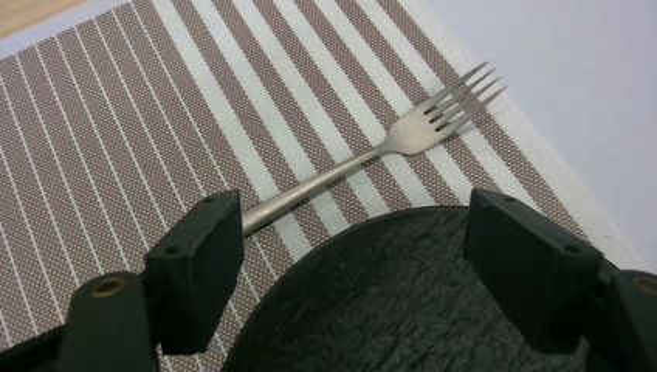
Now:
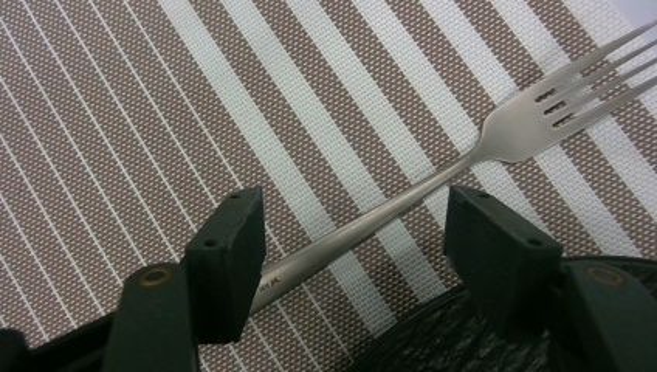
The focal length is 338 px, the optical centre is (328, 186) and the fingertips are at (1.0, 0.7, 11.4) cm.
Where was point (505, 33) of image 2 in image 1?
[403, 68]
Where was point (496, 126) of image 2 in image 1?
[399, 130]
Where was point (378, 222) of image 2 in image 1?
[311, 190]
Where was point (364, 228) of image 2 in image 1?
[300, 194]
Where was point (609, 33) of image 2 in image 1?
[465, 68]
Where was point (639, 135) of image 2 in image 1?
[494, 141]
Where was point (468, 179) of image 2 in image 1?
[379, 165]
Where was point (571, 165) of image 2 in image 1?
[450, 158]
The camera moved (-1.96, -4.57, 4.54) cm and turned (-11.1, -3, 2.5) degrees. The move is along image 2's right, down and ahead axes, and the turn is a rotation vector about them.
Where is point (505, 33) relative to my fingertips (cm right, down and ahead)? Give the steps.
Match in image 1: (403, 68)
Lens distortion: small
Without the rotation = (403, 68) rotated by (11.1, 3, -2.5) degrees = (423, -18)
Disparity in x = 423 − 505 = -82 px
Pixels from centre = 423 − 328 = 95 px
Depth = (focal length × move right − pixels from centre × move ahead) / disparity = (338 × (-1.96) − 95 × 4.54) / (-82) = (-662.48 − 431.3) / (-82) = -1093.78 / (-82) = 13.3 cm
Right of the camera ≈ 7.1 cm
Down from the camera ≈ -6.1 cm
Offset = (right, down, depth) − fingertips = (7.1, -6.1, 13.3) − (1.0, 0.7, 11.4) = (6.1, -6.8, 1.9) cm
Is that point where the fingertips would close? no
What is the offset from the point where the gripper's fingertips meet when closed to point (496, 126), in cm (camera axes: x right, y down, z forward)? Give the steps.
Match in image 1: (399, 130)
Lens distortion: small
Without the rotation = (399, 130) rotated by (11.1, 3, -2.5) degrees = (418, 55)
Disparity in x = 418 − 496 = -78 px
Pixels from centre = 418 − 328 = 90 px
Depth = (focal length × move right − pixels from centre × move ahead) / disparity = (338 × (-1.96) − 90 × 4.54) / (-78) = (-662.48 − 408.6) / (-78) = -1071.08 / (-78) = 13.7 cm
Right of the camera = (x − centre x) × depth / focal length = (496 − 328) × 13.7 / 338 = 6.8 cm
Down from the camera = (y − centre y) × depth / focal length = (126 − 186) × 13.7 / 338 = -2.4 cm
Offset = (right, down, depth) − fingertips = (6.8, -2.4, 13.7) − (1.0, 0.7, 11.4) = (5.8, -3.1, 2.3) cm
Is that point where the fingertips would close? no
